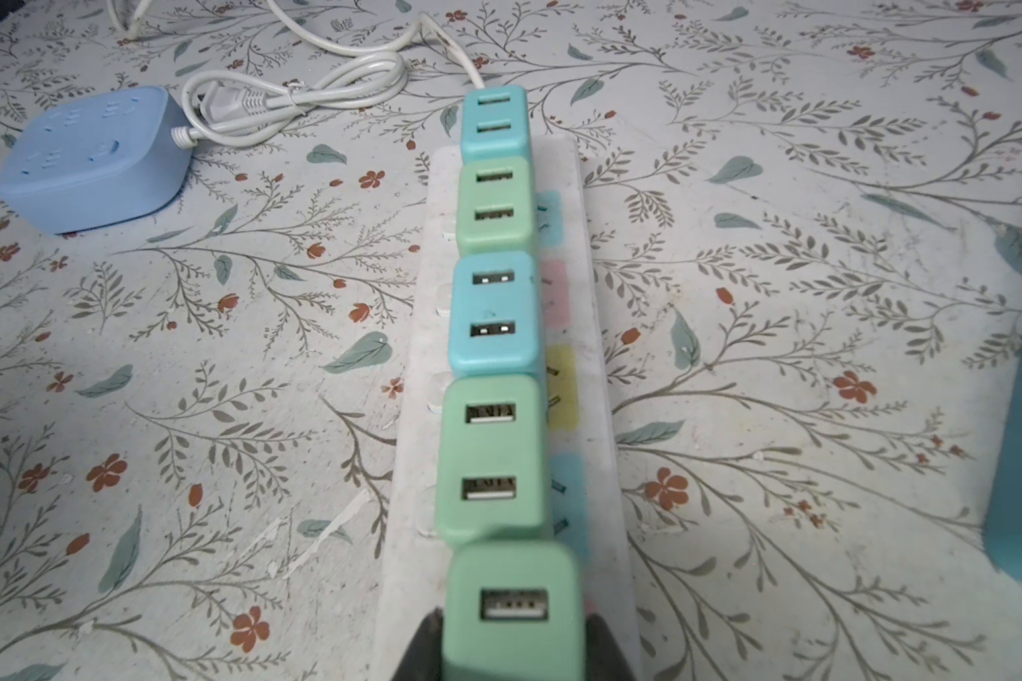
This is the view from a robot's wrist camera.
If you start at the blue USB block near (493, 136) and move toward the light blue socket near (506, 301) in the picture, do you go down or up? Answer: down
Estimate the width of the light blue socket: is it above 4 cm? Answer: No.
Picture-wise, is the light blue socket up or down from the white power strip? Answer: up
